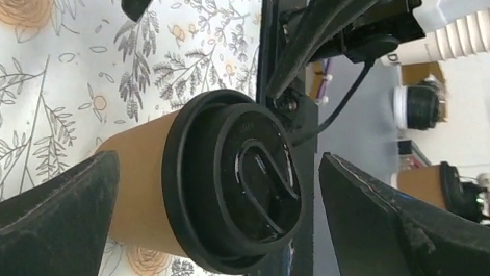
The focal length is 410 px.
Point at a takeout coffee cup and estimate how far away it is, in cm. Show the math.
Position in the image: (208, 189)
Opposite edges: (184, 107), (216, 271)
Apparent size = √((216 − 184)² + (271 − 107)²) = 167 px
Real size ≈ 7.2 cm
Distance = focal length × real size ÷ apparent size = 410 × 7.2 ÷ 167 = 17.7 cm
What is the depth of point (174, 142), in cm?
17.6
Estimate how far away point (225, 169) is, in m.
0.178
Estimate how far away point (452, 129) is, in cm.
216.6
